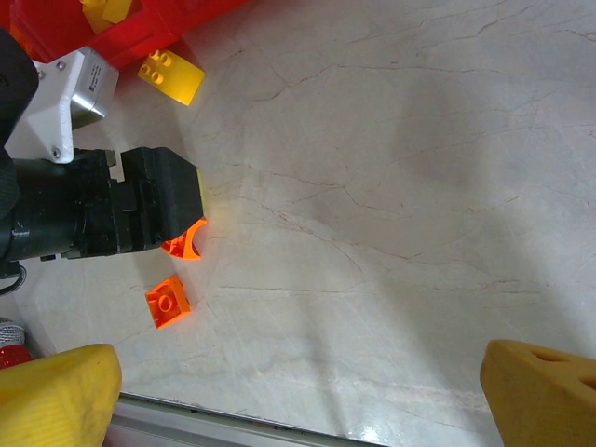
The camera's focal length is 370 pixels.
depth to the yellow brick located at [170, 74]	0.30 meters
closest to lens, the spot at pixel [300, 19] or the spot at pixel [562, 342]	The spot at pixel [562, 342]
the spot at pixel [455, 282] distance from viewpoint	0.21 meters
